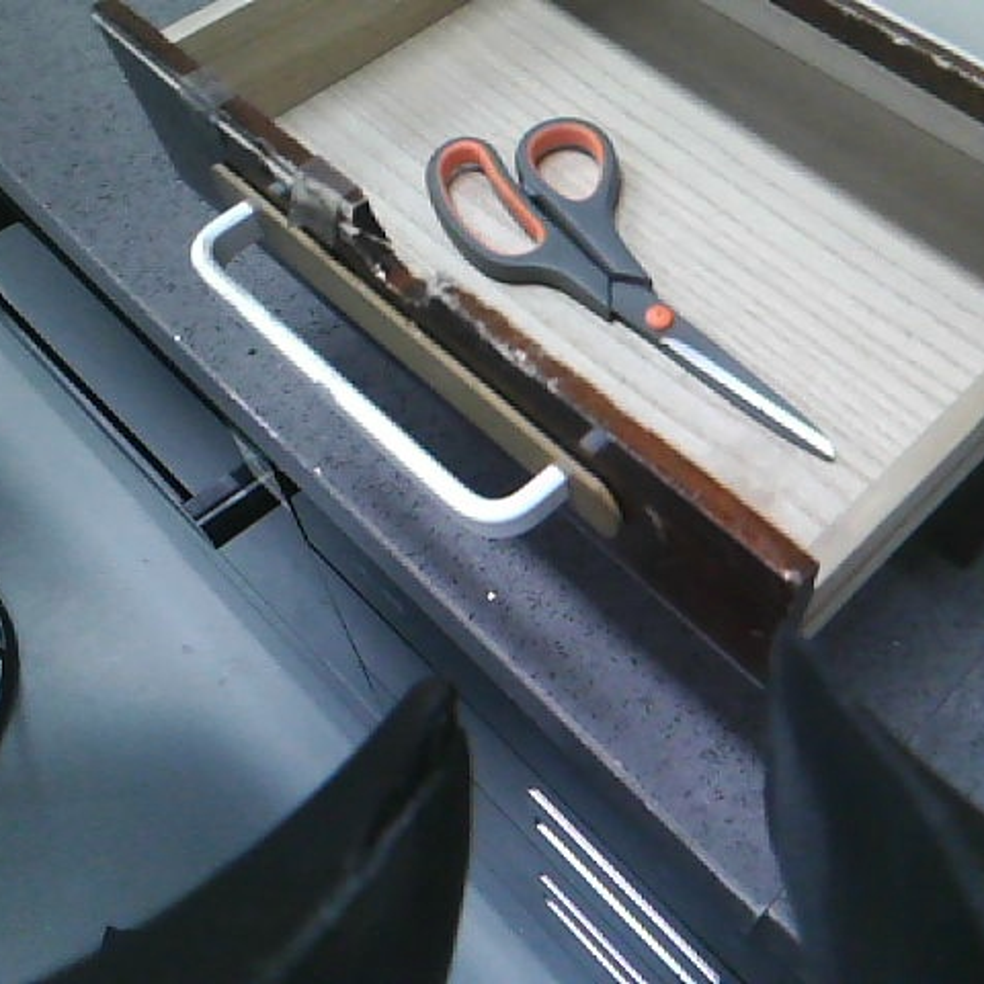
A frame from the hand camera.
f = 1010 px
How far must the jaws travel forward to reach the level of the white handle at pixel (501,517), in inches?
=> about 6.5 inches
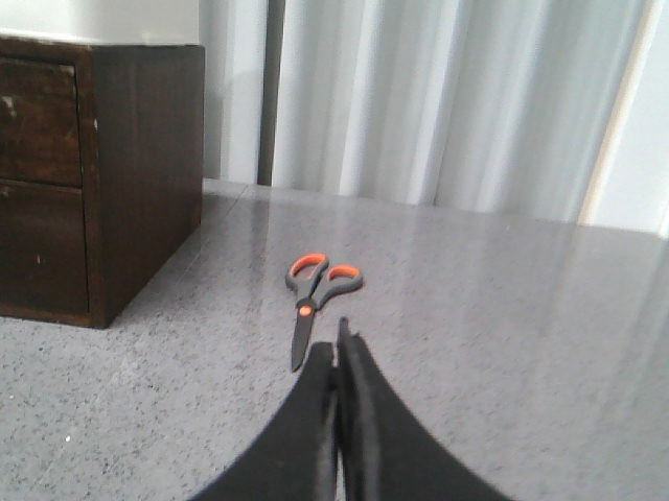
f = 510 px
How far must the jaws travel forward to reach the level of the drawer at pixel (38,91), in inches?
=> about 10.0 inches
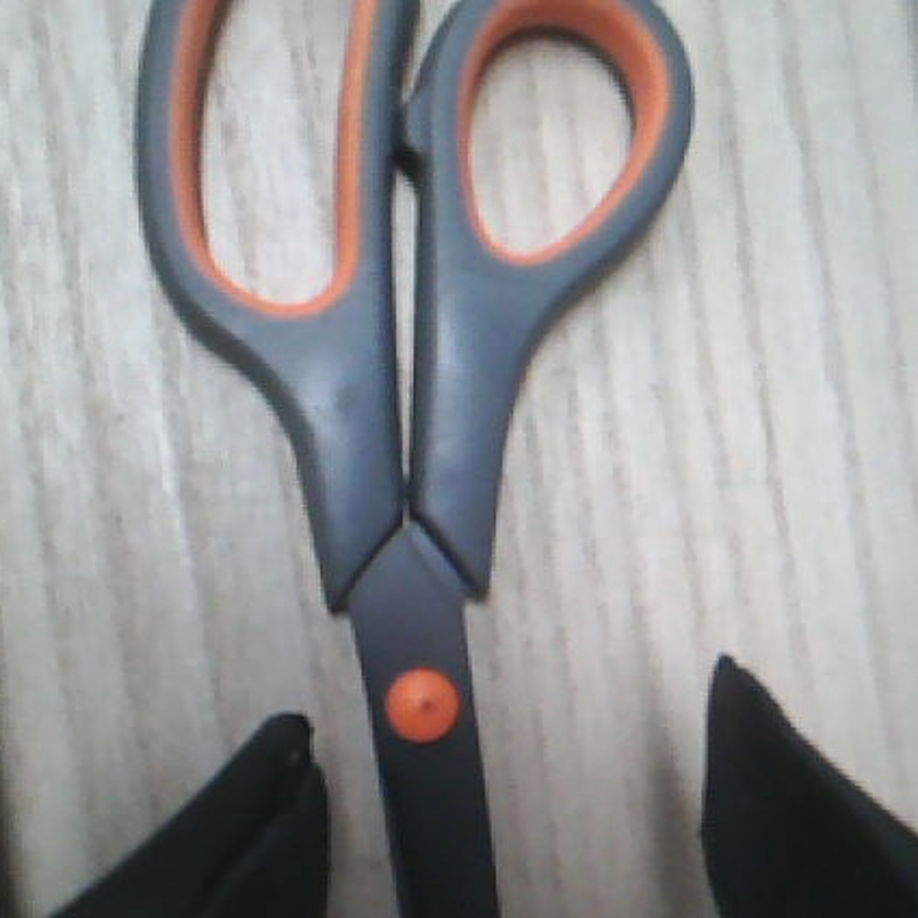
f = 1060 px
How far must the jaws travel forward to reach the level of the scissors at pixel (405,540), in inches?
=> about 1.5 inches
